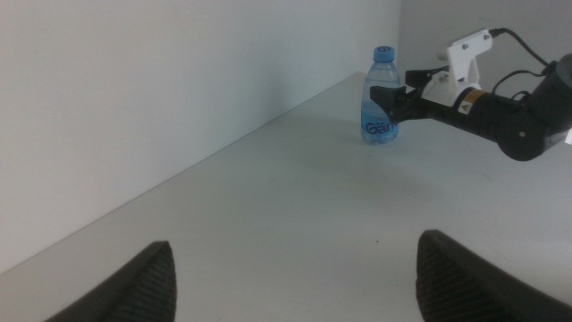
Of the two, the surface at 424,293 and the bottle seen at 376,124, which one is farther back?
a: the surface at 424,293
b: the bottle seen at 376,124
b

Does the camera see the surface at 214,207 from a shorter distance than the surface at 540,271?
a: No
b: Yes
a

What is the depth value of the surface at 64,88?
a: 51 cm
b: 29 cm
a

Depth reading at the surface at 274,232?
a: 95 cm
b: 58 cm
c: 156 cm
b

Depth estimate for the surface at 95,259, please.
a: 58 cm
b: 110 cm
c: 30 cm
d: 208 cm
a

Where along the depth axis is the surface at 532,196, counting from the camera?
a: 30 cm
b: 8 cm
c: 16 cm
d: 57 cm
d

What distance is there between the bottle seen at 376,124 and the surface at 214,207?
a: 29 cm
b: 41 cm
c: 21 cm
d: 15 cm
a

